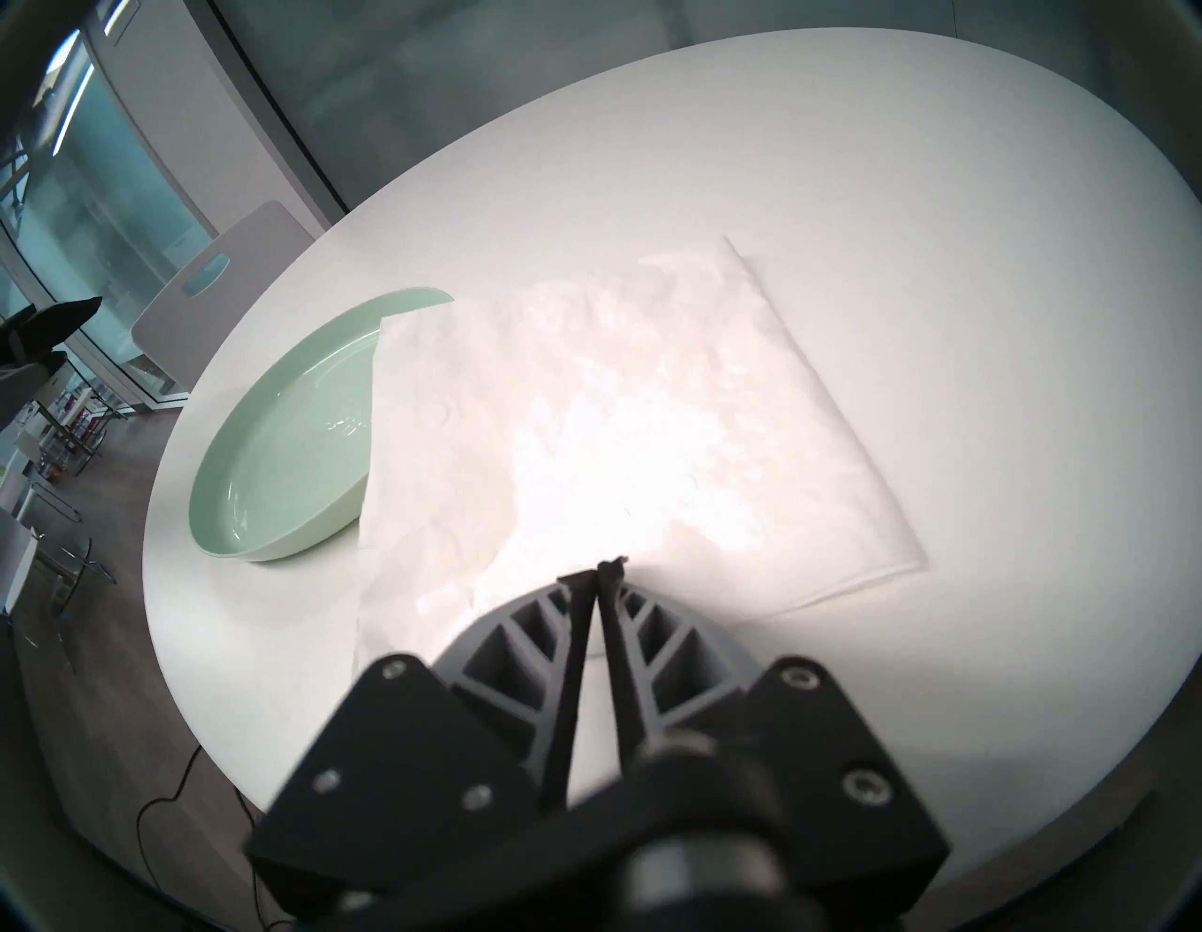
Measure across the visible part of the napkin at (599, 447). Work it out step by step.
True span ≈ 17.9 cm
Edges: (368, 480), (840, 413)
Span in the image = √((840 - 368)² + (480 - 413)²) = 477 px
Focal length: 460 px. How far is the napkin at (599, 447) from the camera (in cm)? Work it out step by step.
Distance = focal length · true span / span in the image = 460 · 17.9 / 477 = 17.3 cm
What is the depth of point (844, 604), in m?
0.112
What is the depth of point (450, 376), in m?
0.201
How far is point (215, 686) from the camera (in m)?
0.167
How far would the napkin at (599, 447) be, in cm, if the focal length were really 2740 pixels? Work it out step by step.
Distance = focal length · true span / span in the image = 2740 · 17.9 / 477 = 102.8 cm
